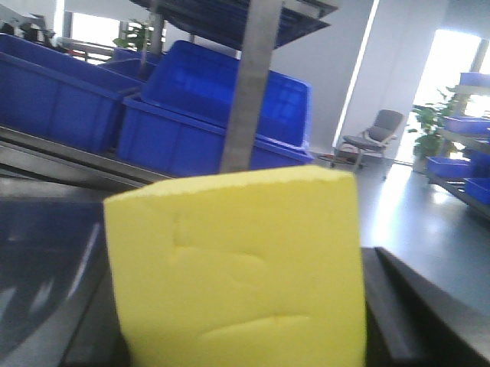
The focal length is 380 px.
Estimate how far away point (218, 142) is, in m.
0.843
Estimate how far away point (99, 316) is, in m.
0.081
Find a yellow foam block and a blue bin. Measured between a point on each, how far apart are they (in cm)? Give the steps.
Yellow foam block: pixel (235, 267), depth ≈ 7.5 cm
Blue bin: pixel (164, 141), depth ≈ 86.1 cm
Difference across the image ≈ 20.3 cm
Depth difference = 86.1 - 7.5 = 78.6 cm
Total distance = √(difference across the image² + depth difference²) = √(20.3² + 78.6²) = 81.2 cm
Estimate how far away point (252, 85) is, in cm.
81.5
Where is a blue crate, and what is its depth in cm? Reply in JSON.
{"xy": [58, 97], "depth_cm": 83.4}
